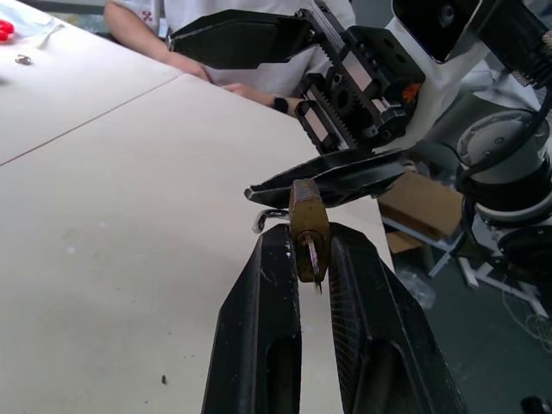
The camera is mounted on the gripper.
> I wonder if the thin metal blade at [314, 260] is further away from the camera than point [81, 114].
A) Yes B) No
B)
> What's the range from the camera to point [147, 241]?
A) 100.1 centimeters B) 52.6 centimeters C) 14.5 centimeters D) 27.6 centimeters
D)
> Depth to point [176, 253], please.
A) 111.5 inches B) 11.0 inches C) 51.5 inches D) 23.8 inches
B)
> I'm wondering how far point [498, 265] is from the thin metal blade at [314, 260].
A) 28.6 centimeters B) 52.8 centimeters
A)
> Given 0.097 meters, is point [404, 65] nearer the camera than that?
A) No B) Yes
A)
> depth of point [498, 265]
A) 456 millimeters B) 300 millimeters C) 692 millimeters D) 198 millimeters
B)
